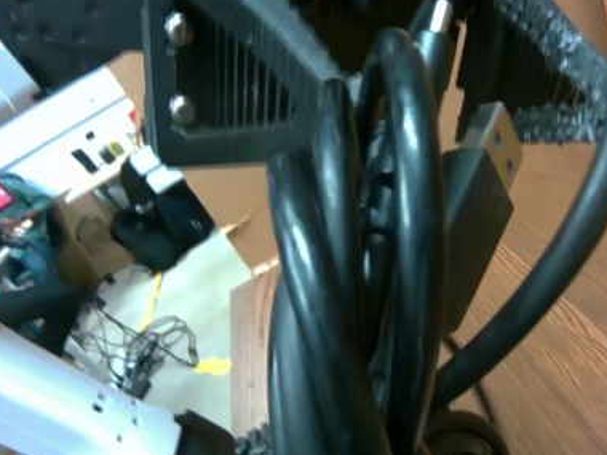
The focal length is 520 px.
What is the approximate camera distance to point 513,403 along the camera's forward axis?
47.0 cm

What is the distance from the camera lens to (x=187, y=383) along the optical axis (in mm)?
2564

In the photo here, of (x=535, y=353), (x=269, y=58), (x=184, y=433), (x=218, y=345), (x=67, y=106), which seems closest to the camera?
(x=269, y=58)

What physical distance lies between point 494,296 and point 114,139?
3.678 meters

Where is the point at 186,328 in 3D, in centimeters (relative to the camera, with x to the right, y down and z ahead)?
(-65.7, 57.4, 302.2)

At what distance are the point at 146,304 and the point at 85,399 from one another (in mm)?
3335

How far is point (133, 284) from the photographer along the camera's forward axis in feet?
12.997

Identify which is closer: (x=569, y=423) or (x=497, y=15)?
(x=497, y=15)

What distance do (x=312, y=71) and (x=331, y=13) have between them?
0.088m

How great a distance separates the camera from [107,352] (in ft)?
10.330

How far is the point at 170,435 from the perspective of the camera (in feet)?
1.346

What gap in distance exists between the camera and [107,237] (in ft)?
12.564

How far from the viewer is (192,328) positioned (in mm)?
3002

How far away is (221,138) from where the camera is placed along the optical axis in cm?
14.5

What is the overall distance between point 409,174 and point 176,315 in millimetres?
3303

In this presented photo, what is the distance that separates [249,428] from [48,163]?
3.627 m

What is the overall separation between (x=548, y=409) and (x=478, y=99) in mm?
362

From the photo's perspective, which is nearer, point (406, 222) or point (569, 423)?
point (406, 222)

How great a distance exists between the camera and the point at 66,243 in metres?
3.756

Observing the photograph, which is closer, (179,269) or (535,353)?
(535,353)

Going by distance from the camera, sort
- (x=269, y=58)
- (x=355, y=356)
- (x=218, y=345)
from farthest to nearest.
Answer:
(x=218, y=345), (x=269, y=58), (x=355, y=356)

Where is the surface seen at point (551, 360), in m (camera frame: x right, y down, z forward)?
(0.245, 0.131, 0.484)

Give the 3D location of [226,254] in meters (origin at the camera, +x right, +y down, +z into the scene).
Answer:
(-0.518, 0.188, 3.625)
